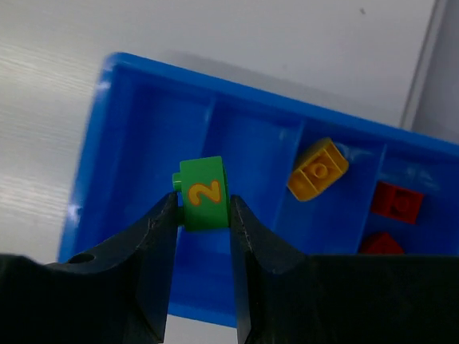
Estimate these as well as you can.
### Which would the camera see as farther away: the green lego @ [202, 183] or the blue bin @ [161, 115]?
blue bin

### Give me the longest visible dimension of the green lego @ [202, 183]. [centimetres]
3.2

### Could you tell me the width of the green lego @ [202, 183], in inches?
0.8

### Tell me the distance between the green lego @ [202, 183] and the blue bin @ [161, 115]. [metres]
0.202

